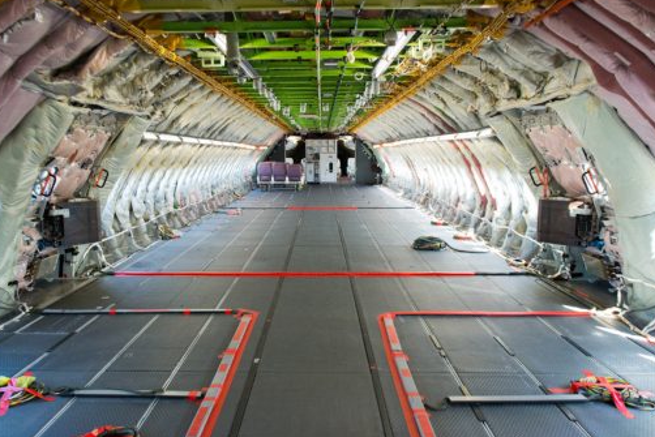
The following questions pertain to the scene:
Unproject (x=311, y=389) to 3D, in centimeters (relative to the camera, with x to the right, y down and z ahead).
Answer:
(-20, 204, 535)

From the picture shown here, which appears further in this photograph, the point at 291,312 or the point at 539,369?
the point at 291,312

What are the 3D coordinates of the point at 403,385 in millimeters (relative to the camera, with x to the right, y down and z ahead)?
(910, 2014, 5459)

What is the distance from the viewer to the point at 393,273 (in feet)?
34.6

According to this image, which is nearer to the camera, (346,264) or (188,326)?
(188,326)

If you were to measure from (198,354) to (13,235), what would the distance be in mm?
4166

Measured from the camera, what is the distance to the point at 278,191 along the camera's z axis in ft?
110

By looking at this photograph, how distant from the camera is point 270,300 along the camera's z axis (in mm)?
8527

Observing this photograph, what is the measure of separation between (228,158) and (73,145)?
17311 millimetres

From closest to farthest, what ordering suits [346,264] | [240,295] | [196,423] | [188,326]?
[196,423], [188,326], [240,295], [346,264]

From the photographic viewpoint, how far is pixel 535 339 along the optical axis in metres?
7.02

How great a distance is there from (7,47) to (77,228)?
516cm

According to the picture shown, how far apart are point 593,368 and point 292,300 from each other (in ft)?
15.9

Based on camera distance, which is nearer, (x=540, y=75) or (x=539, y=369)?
(x=539, y=369)

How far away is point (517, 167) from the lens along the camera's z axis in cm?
1131

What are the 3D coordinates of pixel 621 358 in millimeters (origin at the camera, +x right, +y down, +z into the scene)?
(4066, 1933, 6442)

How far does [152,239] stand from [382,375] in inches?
431

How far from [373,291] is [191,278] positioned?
415cm

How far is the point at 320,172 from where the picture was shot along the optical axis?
40629 millimetres

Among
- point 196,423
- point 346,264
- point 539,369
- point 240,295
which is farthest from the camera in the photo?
point 346,264

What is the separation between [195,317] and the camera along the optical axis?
7631 mm

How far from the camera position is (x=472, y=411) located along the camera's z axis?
5.04m

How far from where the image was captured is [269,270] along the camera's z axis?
10.7 metres
